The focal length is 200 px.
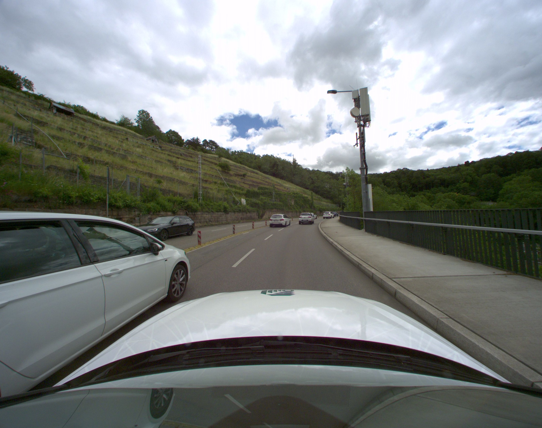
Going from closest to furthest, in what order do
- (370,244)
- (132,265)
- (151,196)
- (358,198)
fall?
(132,265), (370,244), (151,196), (358,198)

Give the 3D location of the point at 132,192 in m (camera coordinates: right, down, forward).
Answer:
(-13.08, -1.79, 18.63)

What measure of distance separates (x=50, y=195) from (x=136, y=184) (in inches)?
282

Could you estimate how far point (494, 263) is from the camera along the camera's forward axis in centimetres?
456

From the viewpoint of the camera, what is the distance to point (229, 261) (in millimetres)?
6616

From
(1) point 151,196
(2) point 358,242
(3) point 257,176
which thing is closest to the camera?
(2) point 358,242

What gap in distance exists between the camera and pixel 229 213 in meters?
30.4

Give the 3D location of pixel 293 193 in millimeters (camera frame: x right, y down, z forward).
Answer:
(6185, -6278, 68042)

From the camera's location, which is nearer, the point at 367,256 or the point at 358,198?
the point at 367,256

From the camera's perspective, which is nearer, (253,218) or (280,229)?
(280,229)

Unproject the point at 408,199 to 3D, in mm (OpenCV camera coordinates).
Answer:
(41190, -4147, 62319)

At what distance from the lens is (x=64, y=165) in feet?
51.2

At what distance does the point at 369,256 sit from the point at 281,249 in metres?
3.64

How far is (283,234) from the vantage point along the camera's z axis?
14834 mm

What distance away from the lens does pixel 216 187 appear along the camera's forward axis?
39771 millimetres

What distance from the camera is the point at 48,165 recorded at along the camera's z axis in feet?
46.9

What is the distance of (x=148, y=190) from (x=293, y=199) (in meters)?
49.6

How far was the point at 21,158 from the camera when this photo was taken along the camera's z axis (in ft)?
32.1

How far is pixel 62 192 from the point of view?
10477mm

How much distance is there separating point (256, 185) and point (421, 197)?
180 feet

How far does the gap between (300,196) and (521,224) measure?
65.3 meters

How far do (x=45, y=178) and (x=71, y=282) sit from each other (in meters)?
14.1

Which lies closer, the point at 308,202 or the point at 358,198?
the point at 358,198
